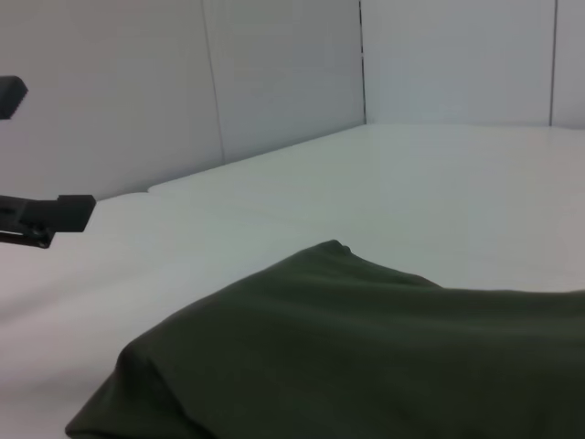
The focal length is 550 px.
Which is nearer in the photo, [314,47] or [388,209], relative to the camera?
[388,209]

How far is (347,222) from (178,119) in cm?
43.9

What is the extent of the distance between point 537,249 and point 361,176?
1.172ft

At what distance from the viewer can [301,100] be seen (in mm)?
1112

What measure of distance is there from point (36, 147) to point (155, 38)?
0.251 m

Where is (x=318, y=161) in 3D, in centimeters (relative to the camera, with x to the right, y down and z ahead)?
(3.5, -10.2, 93.9)

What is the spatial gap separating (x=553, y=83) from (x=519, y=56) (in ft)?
0.250

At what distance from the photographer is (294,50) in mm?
1076

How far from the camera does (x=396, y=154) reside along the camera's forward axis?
3.038ft

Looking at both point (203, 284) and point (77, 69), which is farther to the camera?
point (77, 69)

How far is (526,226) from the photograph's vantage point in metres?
0.538

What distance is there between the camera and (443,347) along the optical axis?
32.8 centimetres

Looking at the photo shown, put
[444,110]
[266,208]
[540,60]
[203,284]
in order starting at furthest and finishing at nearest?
[444,110], [540,60], [266,208], [203,284]

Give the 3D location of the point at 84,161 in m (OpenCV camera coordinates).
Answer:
(-0.315, -0.088, 0.824)

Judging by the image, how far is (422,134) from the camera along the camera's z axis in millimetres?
1054

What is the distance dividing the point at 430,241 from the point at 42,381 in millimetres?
345

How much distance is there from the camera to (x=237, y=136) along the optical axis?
1015 mm

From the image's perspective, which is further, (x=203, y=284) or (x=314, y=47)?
(x=314, y=47)

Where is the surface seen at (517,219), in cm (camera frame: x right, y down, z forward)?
(22.0, -0.1, 55.8)

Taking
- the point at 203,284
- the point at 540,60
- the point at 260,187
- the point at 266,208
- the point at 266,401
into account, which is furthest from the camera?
the point at 540,60

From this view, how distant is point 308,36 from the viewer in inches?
43.05

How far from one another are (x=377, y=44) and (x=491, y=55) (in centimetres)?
25.4

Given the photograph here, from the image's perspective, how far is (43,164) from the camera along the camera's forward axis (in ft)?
2.570
